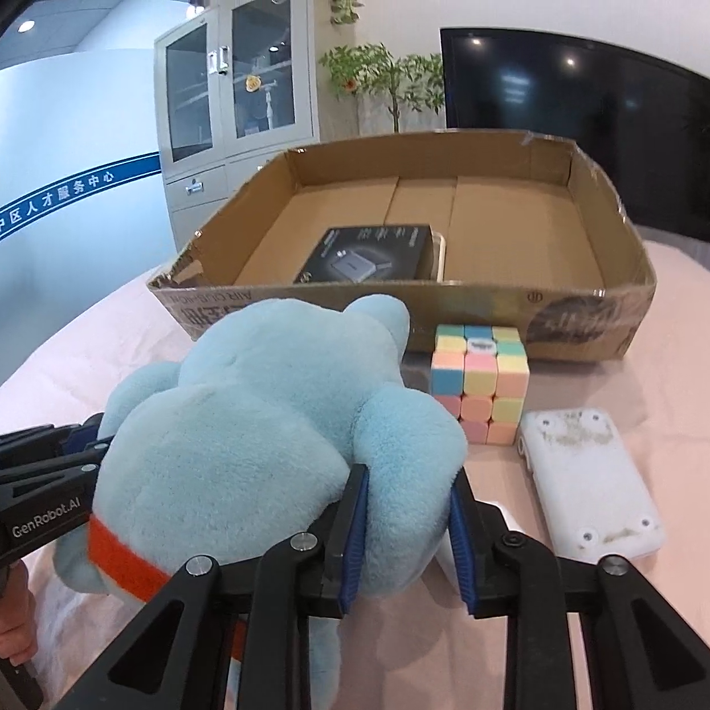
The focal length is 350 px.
Is it true that the pastel puzzle cube near <481, 374> is closer to the camera than the blue plush toy? no
On the horizontal interval spanning the centers of the blue plush toy and the pastel puzzle cube near <481, 374>, which end, left or right, is the blue plush toy at? left
Suppose the blue plush toy and the pastel puzzle cube near <481, 374> were shifted, keeping their distances from the camera, so it looked straight through both. Which would be in front, the pastel puzzle cube near <481, 374> or the blue plush toy? the blue plush toy
To crop away whatever lies beyond the pastel puzzle cube near <481, 374>, on the side opposite the blue plush toy, which edge of the image would you trim, right or left? right
Would turning the camera to the right make the shallow cardboard box near <544, 256> drift toward the edge of the frame? no
